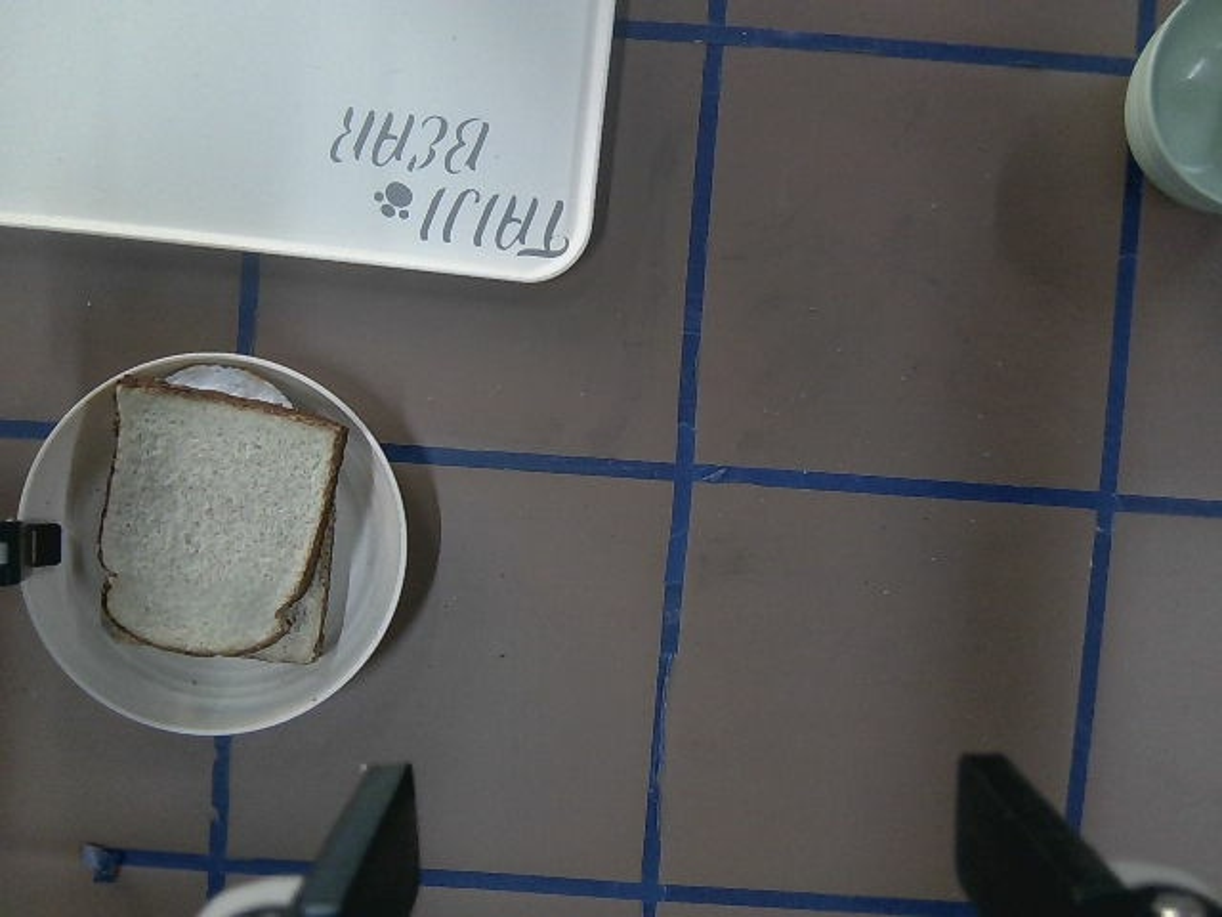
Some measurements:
Where would the bread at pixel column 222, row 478 be in the camera's coordinate system (x right, y up, z backward)? Give x, y, z in cm. (-19.6, -1.0, -44.4)
